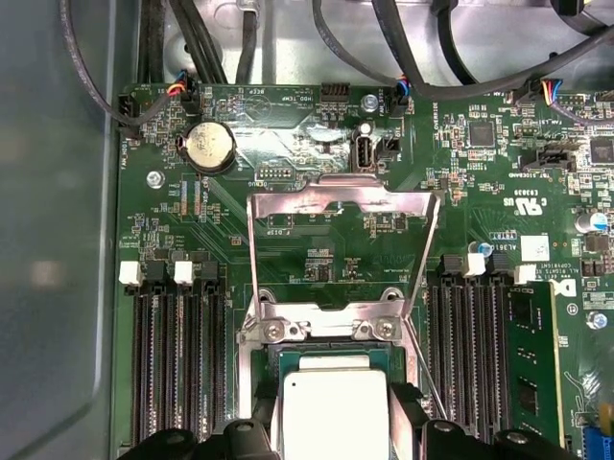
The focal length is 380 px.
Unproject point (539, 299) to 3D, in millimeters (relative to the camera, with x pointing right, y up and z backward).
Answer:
(88, -24, -141)

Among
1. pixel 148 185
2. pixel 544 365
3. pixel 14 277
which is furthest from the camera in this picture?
pixel 148 185

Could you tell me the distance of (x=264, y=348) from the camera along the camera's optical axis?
160mm

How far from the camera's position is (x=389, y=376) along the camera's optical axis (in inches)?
5.85

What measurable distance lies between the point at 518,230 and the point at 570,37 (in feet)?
0.368

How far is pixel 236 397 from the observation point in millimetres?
157

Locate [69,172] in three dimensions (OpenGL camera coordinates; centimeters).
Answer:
(-8.3, 2.2, -13.3)

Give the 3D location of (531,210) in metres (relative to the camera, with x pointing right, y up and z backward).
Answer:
(0.103, 0.012, -0.172)

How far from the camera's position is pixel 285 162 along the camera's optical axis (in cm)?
16.8

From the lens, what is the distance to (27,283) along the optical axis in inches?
4.36

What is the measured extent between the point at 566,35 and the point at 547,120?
2.31 inches

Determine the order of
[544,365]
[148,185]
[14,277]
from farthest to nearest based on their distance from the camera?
[148,185] > [544,365] > [14,277]

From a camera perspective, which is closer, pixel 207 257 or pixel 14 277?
pixel 14 277

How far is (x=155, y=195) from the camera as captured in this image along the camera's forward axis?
0.537ft

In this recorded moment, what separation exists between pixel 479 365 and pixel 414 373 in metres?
0.028

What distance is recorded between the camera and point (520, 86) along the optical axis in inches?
6.77

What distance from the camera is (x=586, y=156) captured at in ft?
0.577

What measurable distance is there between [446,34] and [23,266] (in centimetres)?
19.8

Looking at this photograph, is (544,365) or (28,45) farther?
(544,365)

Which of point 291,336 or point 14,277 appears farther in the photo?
point 291,336

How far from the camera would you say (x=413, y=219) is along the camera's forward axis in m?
0.169

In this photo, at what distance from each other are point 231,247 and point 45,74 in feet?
0.289

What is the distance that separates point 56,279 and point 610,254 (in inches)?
8.94
